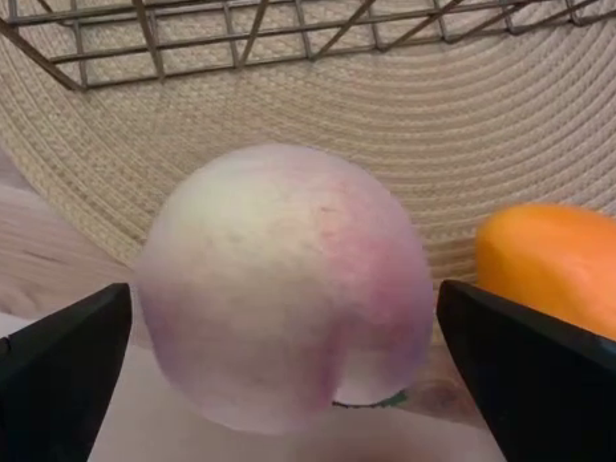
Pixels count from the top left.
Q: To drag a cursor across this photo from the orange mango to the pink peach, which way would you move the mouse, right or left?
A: Left
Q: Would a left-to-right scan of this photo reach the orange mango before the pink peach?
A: No
